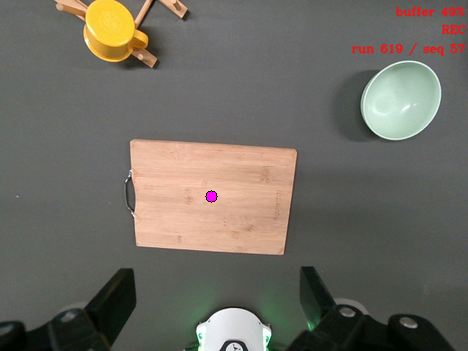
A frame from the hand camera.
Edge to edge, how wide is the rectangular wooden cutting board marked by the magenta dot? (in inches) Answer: 13 in
